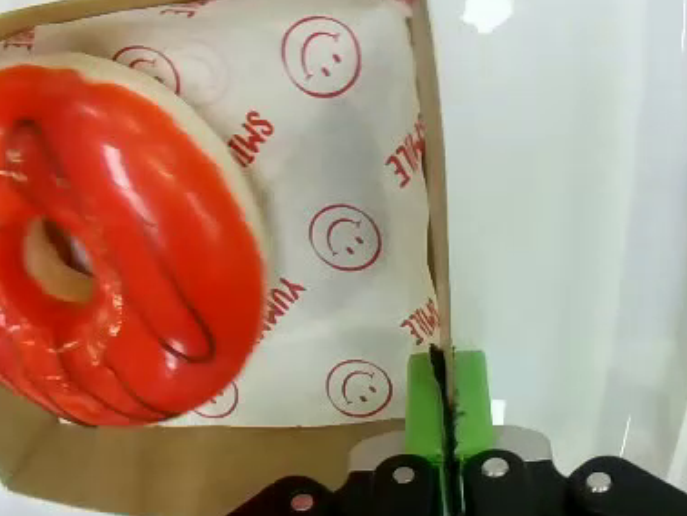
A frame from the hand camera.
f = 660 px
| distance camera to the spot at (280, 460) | 170 mm |
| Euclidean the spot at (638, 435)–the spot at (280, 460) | 103 mm |
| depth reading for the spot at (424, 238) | 151 mm |
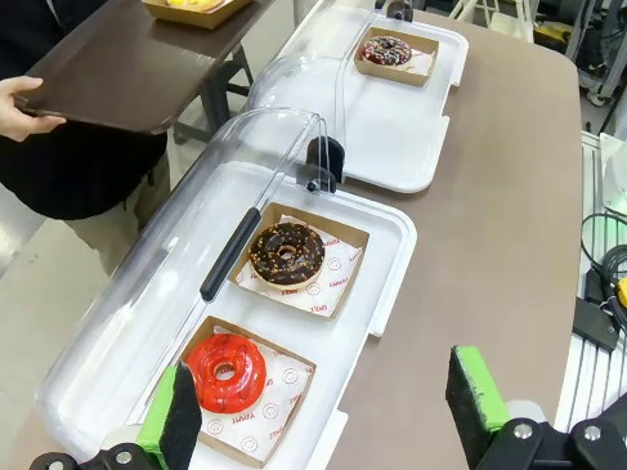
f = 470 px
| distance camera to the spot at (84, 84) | 477 mm |
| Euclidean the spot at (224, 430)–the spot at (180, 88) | 372 mm |
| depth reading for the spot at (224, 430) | 472 mm |
